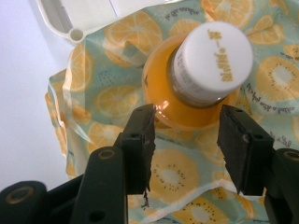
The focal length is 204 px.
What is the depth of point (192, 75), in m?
0.070
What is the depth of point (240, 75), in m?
0.079
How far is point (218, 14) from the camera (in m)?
0.194
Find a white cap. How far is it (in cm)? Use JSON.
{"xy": [214, 56], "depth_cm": 7.9}
